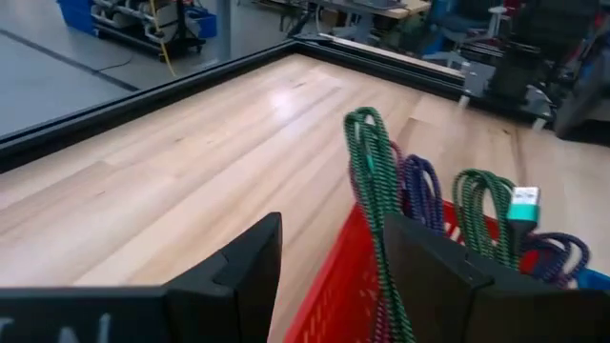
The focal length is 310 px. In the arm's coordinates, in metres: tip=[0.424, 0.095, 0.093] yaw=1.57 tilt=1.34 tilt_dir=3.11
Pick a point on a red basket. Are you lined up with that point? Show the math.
Red basket: pixel (334, 280)
Where the gripper would land if lowered vertically: (316, 298)
Error right in the picture ≈ 0.011 m
Error up in the picture ≈ 0.018 m
Picture right, in the arm's axes = (cos(yaw), sin(yaw)) = (cos(1.57), sin(1.57)) = (0.001, 1.000)
Picture up, in the arm's axes = (-sin(yaw), cos(yaw)) = (-1.000, 0.001)
Move = error right × picture right + error up × picture up = 0.011 × (0.001, 1.000) + 0.018 × (-1.000, 0.001) = (-0.018, 0.011) m
Goal = tip + move = (0.424, 0.095) + (-0.018, 0.011) = (0.406, 0.106) m
Distance to move = √((-0.018)² + 0.011²) = 0.021 m
Lined up (within 0.02 m)? 0.021 ≥ 0.02, so no
